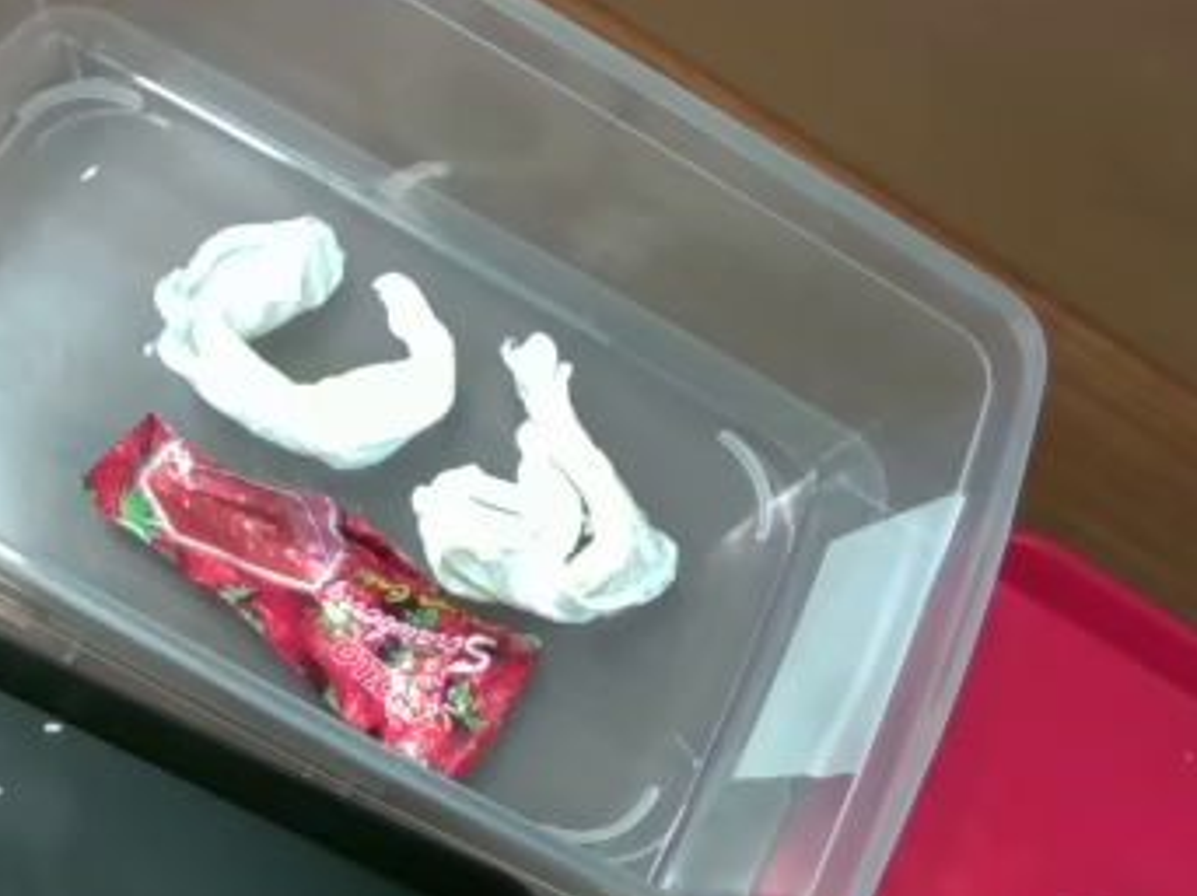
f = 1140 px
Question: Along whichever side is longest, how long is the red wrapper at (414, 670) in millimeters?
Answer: 135 millimetres

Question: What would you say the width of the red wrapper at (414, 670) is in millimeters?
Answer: 43 millimetres

